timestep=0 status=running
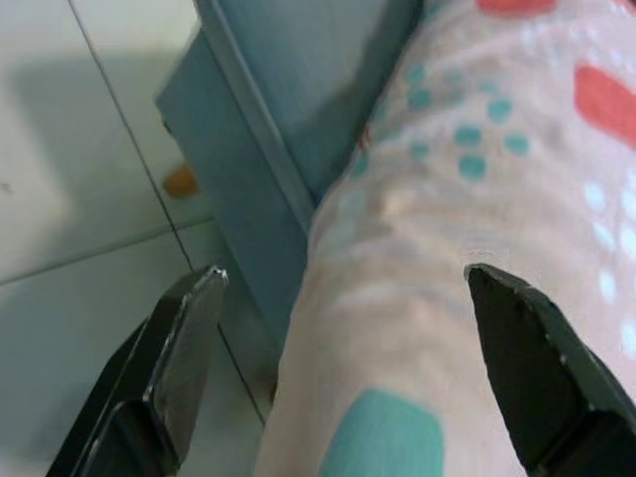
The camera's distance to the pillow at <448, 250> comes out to 17.0 centimetres.
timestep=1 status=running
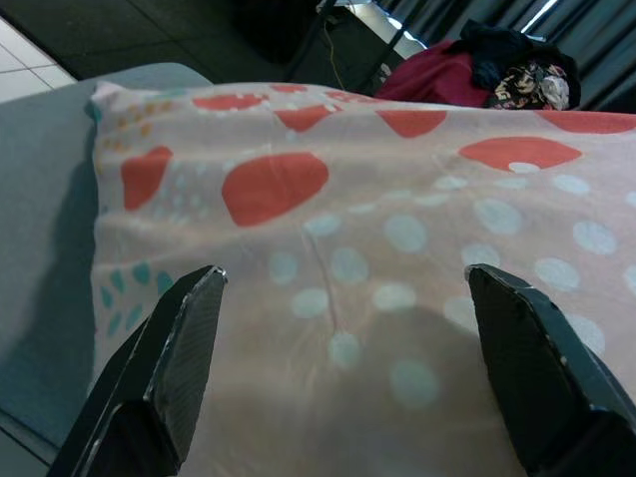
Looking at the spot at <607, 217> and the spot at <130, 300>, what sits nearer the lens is the spot at <607, 217>.
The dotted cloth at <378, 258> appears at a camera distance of 13.2 centimetres.
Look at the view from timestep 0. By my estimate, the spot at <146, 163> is 61.1 centimetres from the camera.
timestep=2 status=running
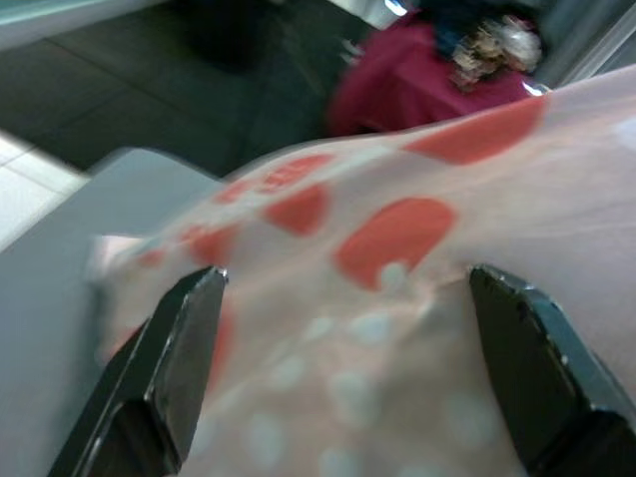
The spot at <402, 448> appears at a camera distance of 9.7 centimetres.
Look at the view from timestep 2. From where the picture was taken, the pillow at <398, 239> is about 13.0 centimetres away.
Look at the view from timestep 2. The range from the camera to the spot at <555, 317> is 8.0 centimetres.
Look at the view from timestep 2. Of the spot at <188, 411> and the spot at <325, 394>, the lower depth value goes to the spot at <188, 411>.
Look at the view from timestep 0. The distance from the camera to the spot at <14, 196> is 48.8 centimetres.
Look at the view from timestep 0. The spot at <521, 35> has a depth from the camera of 26.0 centimetres.
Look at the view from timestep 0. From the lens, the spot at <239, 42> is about 35.6 centimetres away.
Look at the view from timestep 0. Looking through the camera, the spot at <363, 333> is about 14.7 centimetres away.
